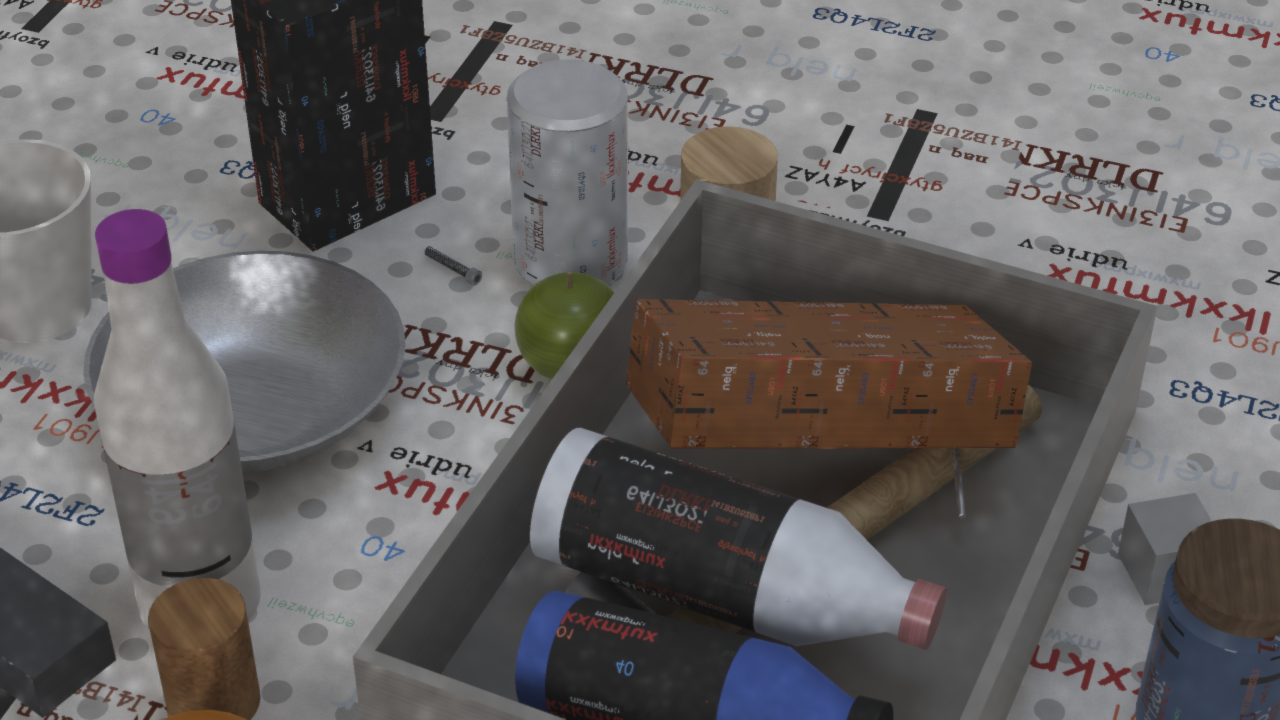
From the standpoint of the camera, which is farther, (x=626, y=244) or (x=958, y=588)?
(x=626, y=244)

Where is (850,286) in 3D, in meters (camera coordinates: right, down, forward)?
(0.116, -0.040, 1.232)

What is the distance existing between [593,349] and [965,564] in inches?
8.51

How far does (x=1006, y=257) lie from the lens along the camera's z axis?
1.31 meters

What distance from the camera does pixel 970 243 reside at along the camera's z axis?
131.9 cm

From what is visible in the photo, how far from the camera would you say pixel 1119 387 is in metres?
1.11

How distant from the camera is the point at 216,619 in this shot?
3.327ft

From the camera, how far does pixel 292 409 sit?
1.20 m

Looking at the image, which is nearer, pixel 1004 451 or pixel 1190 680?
pixel 1190 680

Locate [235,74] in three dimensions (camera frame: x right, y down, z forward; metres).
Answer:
(-0.261, -0.184, 1.447)

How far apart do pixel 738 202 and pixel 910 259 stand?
10.0 centimetres

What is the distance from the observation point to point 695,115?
1415 mm

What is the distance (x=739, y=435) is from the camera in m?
1.08

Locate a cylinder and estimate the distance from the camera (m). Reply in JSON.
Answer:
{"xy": [204, 648], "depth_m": 1.002}

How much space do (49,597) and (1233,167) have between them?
751mm

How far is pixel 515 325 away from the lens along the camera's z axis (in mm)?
1212

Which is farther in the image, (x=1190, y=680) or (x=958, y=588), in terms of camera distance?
(x=958, y=588)

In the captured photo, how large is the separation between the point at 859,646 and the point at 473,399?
0.27 meters
